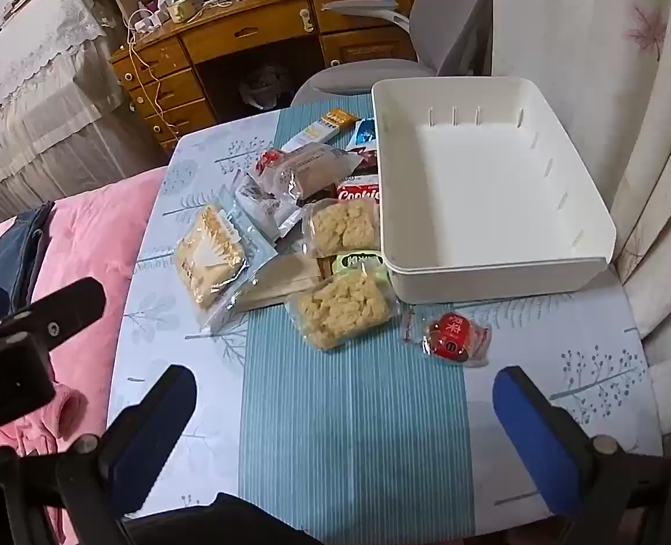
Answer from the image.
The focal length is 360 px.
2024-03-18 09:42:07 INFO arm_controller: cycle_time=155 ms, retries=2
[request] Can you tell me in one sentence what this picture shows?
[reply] A gripper reaches over a table with a patterned cloth, where assorted packaged snacks lie beside an empty white bin, with a wooden desk and a grey chair behind.
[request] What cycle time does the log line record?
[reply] 155 ms
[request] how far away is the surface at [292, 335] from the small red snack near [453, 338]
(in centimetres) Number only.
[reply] 17.3
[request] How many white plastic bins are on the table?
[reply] Just one
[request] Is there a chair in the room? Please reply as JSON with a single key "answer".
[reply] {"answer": "yes"}
